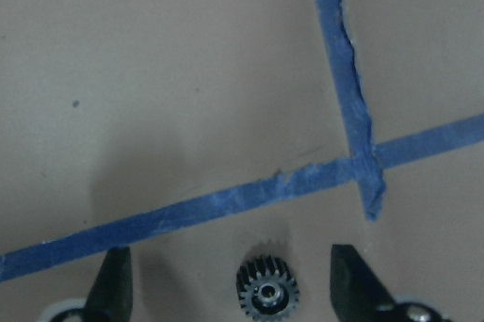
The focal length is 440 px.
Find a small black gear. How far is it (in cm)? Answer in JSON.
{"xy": [266, 285], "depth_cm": 15.9}
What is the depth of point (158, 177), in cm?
15.7
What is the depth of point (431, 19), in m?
0.15
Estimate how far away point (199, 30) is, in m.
0.15
